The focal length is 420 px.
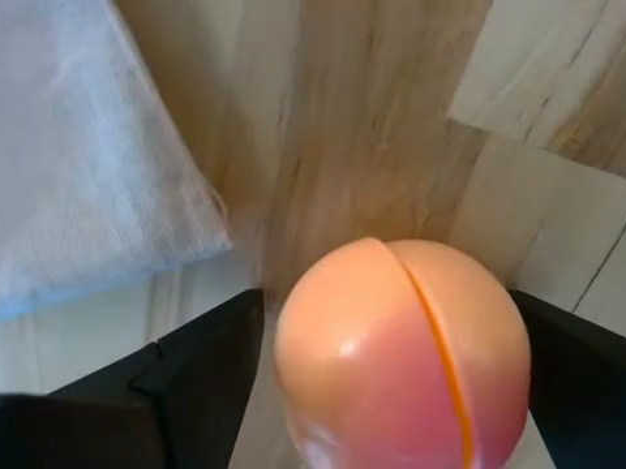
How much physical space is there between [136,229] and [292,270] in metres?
0.037

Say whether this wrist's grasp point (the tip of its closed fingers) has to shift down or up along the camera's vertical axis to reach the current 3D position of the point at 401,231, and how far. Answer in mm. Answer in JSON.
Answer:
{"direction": "up", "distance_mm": 21}

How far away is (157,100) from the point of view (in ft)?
0.282

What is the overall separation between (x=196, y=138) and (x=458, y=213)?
6.2cm

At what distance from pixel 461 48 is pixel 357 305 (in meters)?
0.054

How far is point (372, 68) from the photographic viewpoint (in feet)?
0.279

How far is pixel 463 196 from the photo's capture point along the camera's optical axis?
95 millimetres

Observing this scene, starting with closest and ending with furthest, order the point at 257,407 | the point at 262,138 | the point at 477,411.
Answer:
1. the point at 477,411
2. the point at 262,138
3. the point at 257,407

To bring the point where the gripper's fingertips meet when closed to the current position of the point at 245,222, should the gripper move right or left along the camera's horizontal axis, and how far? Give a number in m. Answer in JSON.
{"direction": "left", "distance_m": 0.036}

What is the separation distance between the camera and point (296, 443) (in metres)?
0.084

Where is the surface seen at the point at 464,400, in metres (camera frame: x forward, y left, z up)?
(0.072, -0.027, -0.030)

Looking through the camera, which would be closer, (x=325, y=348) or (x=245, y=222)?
(x=325, y=348)

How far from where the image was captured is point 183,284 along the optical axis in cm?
11.3

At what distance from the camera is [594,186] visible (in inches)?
3.58

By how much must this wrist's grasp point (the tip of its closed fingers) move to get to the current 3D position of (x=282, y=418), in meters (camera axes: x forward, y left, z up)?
(0.026, 0.030, -0.038)

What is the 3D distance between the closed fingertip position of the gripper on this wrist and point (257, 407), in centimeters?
5.6

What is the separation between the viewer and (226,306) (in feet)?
0.309

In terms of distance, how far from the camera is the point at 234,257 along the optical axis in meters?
0.108

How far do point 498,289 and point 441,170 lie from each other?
0.029 m

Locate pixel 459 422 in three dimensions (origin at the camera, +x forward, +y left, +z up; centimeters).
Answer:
(7.2, -2.6, -3.4)

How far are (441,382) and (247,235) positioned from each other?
0.057 metres

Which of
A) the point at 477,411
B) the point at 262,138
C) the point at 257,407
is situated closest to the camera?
the point at 477,411

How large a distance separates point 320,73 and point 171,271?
0.062m

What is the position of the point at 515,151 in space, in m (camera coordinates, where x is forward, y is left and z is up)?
(0.089, -0.045, 0.018)

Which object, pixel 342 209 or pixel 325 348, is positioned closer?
pixel 325 348

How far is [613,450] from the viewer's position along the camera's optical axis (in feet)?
0.209

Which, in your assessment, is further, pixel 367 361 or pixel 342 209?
pixel 342 209
